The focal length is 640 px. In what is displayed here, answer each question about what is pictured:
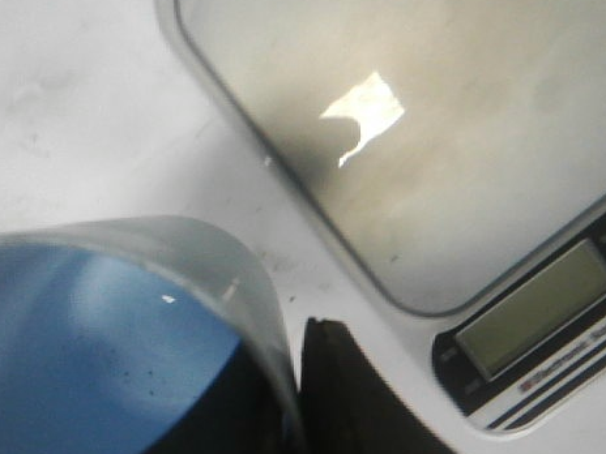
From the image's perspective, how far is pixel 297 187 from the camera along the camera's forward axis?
0.671 ft

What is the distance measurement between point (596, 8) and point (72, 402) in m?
0.187

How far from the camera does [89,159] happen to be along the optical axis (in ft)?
0.792

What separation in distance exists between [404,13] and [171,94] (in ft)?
0.302

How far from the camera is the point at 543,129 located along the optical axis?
0.653 feet

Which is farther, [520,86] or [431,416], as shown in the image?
[431,416]

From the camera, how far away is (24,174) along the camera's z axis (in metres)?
0.243

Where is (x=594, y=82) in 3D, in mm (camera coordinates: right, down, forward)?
(89, -44, 197)

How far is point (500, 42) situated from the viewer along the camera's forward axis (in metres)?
0.194

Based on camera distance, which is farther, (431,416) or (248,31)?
(431,416)

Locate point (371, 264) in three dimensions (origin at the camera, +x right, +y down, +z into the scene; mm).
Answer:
(22, 12, 207)

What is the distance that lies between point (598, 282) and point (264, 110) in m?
0.128

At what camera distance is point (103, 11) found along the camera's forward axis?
0.235 m

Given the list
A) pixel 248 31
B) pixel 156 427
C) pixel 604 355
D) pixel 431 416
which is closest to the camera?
pixel 156 427

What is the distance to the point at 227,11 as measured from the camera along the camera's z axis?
0.197 meters

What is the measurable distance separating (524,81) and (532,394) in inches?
4.28

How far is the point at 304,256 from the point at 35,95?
11.7 centimetres

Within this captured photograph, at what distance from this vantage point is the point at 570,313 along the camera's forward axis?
0.223m

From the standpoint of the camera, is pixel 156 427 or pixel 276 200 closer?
pixel 156 427

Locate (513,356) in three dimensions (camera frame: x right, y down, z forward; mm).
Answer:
(74, 45, 226)

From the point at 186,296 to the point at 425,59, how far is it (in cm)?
10.5

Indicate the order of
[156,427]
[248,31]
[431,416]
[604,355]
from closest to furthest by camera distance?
[156,427], [248,31], [604,355], [431,416]

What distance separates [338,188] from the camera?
203 millimetres
